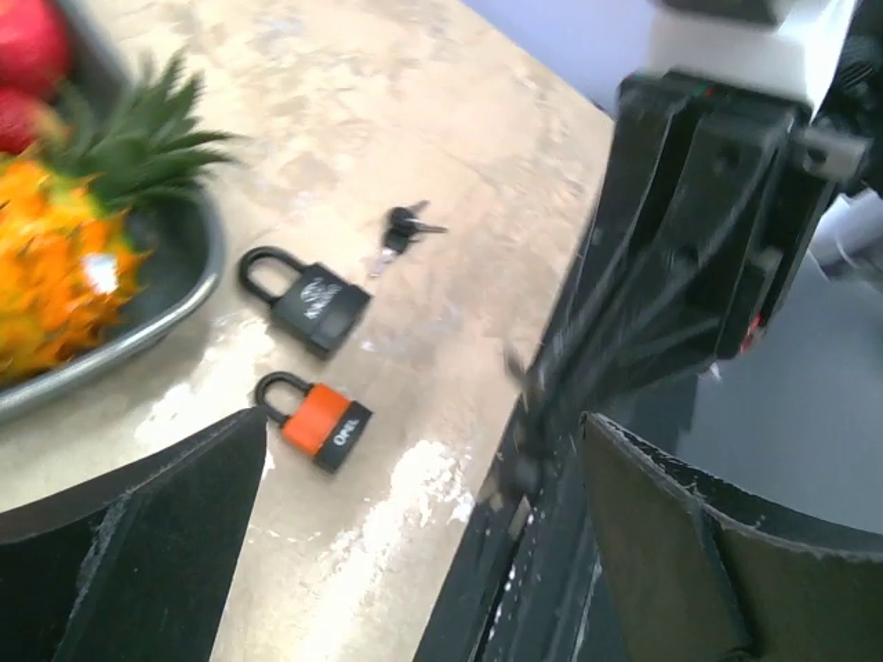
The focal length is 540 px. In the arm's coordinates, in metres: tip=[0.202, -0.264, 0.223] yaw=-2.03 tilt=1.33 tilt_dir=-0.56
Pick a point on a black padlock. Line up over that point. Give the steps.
Black padlock: pixel (323, 306)
Going straight down, the gripper lands at: (297, 524)
Offset right in the image: about -0.004 m
Offset up in the image: about 0.136 m
Image right, in the arm's axes = (cos(yaw), sin(yaw)) = (cos(-2.03), sin(-2.03)) = (-0.443, -0.896)
Image up, in the arm's axes = (-sin(yaw), cos(yaw)) = (0.896, -0.443)
Move = offset right * image right + offset up * image up = -0.004 * (-0.443, -0.896) + 0.136 * (0.896, -0.443) = (0.124, -0.057) m
New position = tip + move = (0.202, -0.264) + (0.124, -0.057) = (0.326, -0.321) m
Distance to move = sqrt(0.124^2 + (-0.057)^2) = 0.136 m
Lined up before the move (within 0.02 m)? 0.136 >= 0.02, so no
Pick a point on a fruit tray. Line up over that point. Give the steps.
Fruit tray: pixel (182, 235)
Going straight down, the gripper lands at: (297, 524)
Offset right in the image: about -0.096 m
Offset up in the image: about 0.165 m
Image right, in the arm's axes = (cos(yaw), sin(yaw)) = (cos(-2.03), sin(-2.03)) = (-0.443, -0.896)
Image up, in the arm's axes = (-sin(yaw), cos(yaw)) = (0.896, -0.443)
Move = offset right * image right + offset up * image up = -0.096 * (-0.443, -0.896) + 0.165 * (0.896, -0.443) = (0.190, 0.013) m
New position = tip + move = (0.202, -0.264) + (0.190, 0.013) = (0.392, -0.251) m
Distance to move = sqrt(0.190^2 + 0.013^2) = 0.190 m
Lined up before the move (within 0.02 m)? 0.190 >= 0.02, so no
